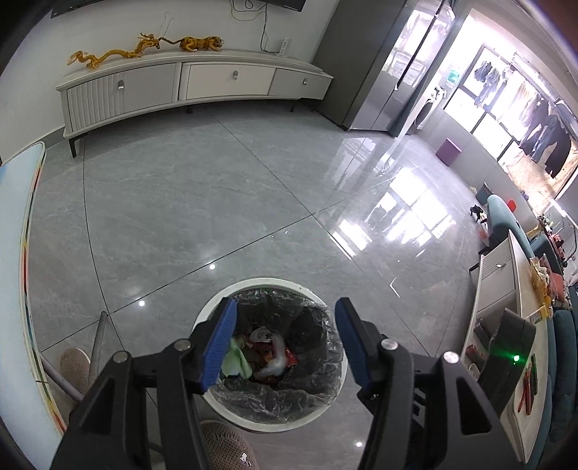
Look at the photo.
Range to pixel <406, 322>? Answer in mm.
743 millimeters
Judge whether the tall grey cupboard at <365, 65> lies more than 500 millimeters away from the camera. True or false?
True
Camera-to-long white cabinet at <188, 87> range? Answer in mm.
866 millimeters
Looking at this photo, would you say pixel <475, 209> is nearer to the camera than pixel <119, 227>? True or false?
False
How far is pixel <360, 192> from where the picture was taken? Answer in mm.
1130 millimeters
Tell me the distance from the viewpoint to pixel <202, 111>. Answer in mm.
1141 millimeters
